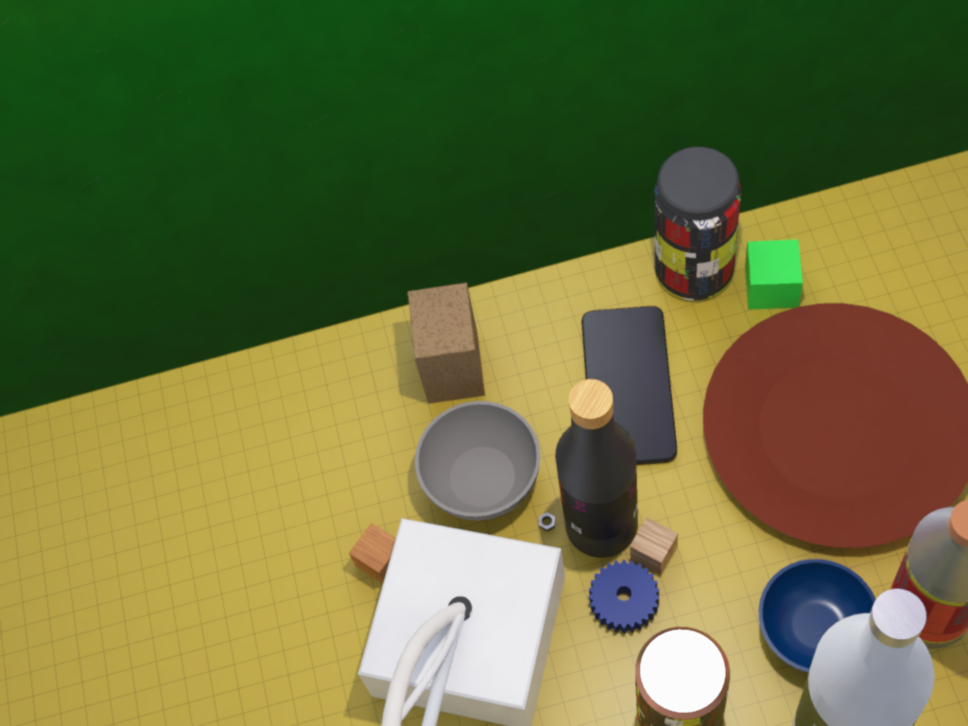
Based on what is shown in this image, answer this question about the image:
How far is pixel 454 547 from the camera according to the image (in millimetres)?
1153

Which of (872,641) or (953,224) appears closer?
(872,641)

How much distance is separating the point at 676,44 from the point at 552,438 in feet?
1.65

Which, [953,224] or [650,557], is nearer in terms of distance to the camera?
[650,557]

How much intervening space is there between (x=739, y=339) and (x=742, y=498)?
0.15 meters

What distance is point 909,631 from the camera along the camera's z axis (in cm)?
84.9

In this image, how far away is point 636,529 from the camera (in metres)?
1.21

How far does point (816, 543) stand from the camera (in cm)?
117.5

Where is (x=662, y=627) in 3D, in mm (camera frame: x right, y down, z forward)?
(141, 209, 1174)

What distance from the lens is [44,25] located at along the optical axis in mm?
1298

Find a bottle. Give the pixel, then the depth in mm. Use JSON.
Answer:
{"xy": [596, 475], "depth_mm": 1073}

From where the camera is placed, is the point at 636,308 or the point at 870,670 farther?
the point at 636,308

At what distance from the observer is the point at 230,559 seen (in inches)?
48.79

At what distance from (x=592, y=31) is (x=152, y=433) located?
592 millimetres

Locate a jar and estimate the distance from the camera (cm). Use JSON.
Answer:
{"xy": [696, 223], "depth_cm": 119.9}

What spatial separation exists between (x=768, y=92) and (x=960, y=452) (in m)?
0.59

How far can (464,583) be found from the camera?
3.734 ft

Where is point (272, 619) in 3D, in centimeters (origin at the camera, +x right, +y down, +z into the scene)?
(-17.2, 20.9, 121.1)

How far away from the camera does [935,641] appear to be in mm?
1127
